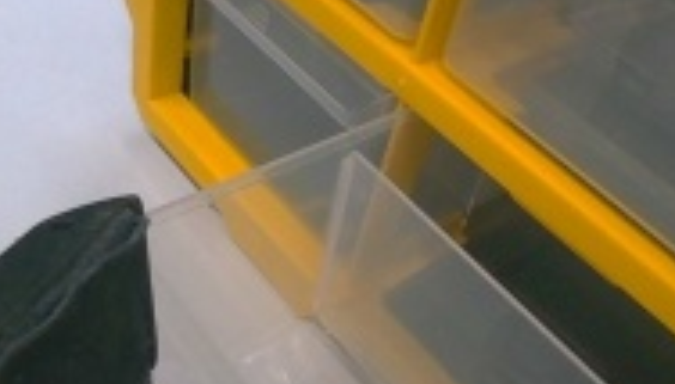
1. Judging by depth only, is the drawer at pixel <421, 382> nearer to the viewer than point <572, 306>?
Nope.
2. Distance of point <615, 192> from the lens? [meters]
0.185 meters.
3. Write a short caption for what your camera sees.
Clear drawer in a yellow frame
4. What depth does the camera see point <30, 127> at? [meters]
0.344 meters.
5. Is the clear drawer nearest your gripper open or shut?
It is open, pulled out from the frame.
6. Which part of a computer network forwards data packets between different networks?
A router
7. Point <181, 73> or point <461, 184>, farther from camera?
Point <181, 73>.
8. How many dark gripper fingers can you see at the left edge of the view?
One
